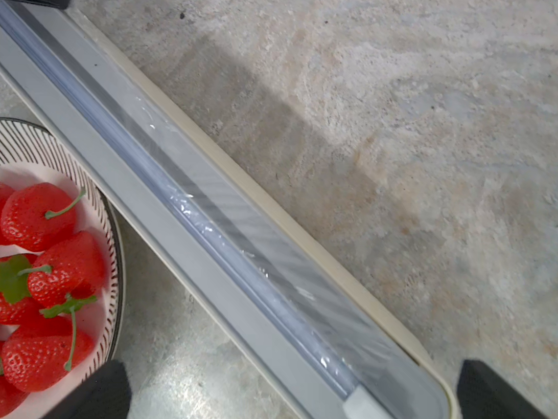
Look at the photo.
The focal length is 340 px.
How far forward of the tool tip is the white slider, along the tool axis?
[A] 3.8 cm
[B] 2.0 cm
B
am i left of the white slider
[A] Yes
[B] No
A
